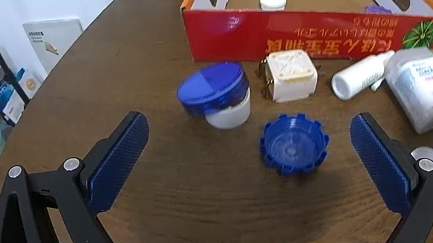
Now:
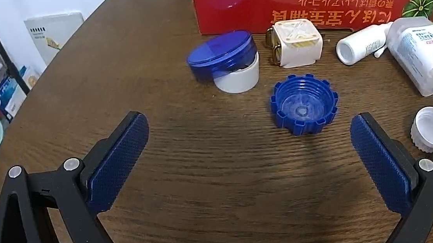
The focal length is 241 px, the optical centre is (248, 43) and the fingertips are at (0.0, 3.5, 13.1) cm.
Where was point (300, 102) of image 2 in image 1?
[291, 141]
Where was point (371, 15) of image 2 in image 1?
[370, 44]
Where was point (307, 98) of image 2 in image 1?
[298, 137]
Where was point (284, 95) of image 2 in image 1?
[274, 134]
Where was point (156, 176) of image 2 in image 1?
[146, 210]
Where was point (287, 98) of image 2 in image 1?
[277, 136]
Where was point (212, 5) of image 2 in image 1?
[205, 32]
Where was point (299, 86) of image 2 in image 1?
[290, 125]
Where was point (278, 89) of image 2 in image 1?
[268, 129]
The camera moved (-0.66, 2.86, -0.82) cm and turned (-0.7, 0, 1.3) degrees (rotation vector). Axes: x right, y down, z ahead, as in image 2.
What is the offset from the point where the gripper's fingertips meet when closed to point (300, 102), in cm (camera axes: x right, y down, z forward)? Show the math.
Same point in image 1: (291, 141)
Lens distortion: too large to triangulate
Depth ≈ 18.6 cm
Right of the camera ≈ 4.2 cm
Down from the camera ≈ 4.7 cm
From the fingertips = (right, down, depth) - fingertips = (4.2, 4.7, 18.6) - (0.0, 3.5, 13.1) = (4.2, 1.2, 5.5) cm
Between the fingers? no
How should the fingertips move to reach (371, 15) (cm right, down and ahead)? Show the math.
Same point in image 1: (370, 44)
Lens distortion: too large to triangulate
Depth ≈ 26.1 cm
Right of the camera ≈ 14.9 cm
Down from the camera ≈ -3.3 cm
From the fingertips = (right, down, depth) - fingertips = (14.9, -3.3, 26.1) - (0.0, 3.5, 13.1) = (14.9, -6.8, 13.0) cm
Between the fingers? no
